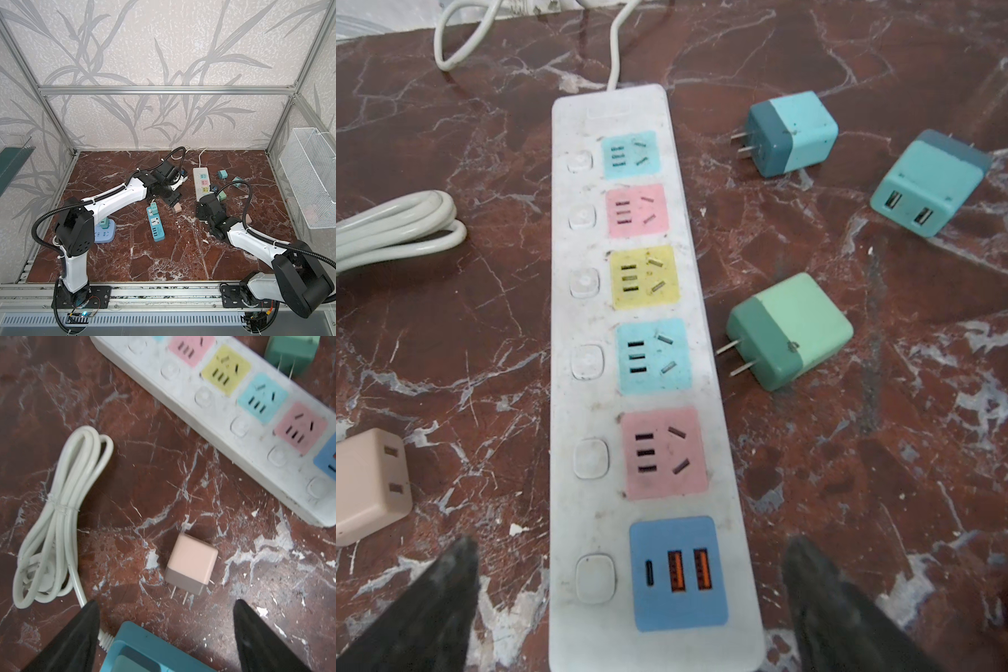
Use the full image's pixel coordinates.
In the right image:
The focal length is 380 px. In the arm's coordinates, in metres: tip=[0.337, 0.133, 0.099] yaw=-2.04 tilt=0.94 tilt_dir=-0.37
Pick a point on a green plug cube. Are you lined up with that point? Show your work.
Green plug cube: at (789, 332)
Going straight down, the gripper lands at: (642, 549)
Error right in the image ≈ 0.073 m
Error up in the image ≈ 0.085 m
Image right, in the arm's axes = (cos(yaw), sin(yaw)) = (cos(-2.04), sin(-2.04)) = (-0.452, -0.892)
Image up, in the arm's axes = (-sin(yaw), cos(yaw)) = (0.892, -0.452)
Move = error right × image right + error up × image up = 0.073 × (-0.452, -0.892) + 0.085 × (0.892, -0.452) = (0.043, -0.104) m
New position = tip + move = (0.337, 0.133) + (0.043, -0.104) = (0.380, 0.029) m
Distance to move = √(0.043² + (-0.104)²) = 0.113 m
Lined up (within 0.02 m)? 0.113 ≥ 0.02, so no
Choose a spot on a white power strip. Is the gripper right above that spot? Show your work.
White power strip: at (629, 360)
Going straight down, the gripper lands at: (642, 549)
Error right in the image ≈ -0.004 m
Error up in the image ≈ 0.074 m
Image right, in the arm's axes = (cos(yaw), sin(yaw)) = (cos(-2.04), sin(-2.04)) = (-0.452, -0.892)
Image up, in the arm's axes = (-sin(yaw), cos(yaw)) = (0.892, -0.452)
Move = error right × image right + error up × image up = -0.004 × (-0.452, -0.892) + 0.074 × (0.892, -0.452) = (0.068, -0.030) m
New position = tip + move = (0.337, 0.133) + (0.068, -0.030) = (0.405, 0.103) m
Distance to move = √(0.068² + (-0.030)²) = 0.074 m
Lined up (within 0.02 m)? 0.074 ≥ 0.02, so no
